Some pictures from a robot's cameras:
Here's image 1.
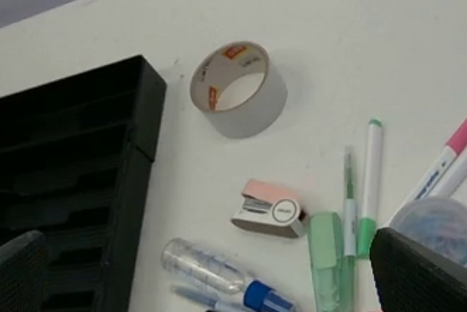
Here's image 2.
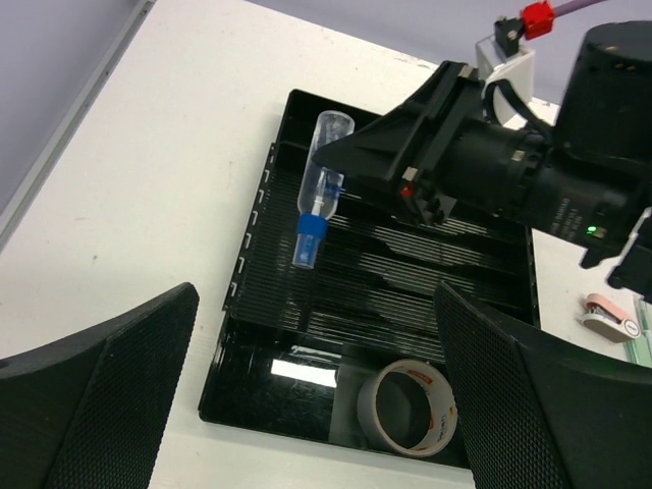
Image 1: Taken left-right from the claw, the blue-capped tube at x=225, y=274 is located 1.0 centimetres right.
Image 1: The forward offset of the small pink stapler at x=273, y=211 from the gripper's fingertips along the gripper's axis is 18.1 centimetres.
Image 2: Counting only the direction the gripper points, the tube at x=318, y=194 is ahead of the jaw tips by 15.2 centimetres.
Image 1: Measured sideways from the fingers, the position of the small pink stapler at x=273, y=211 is 4.9 centimetres right.
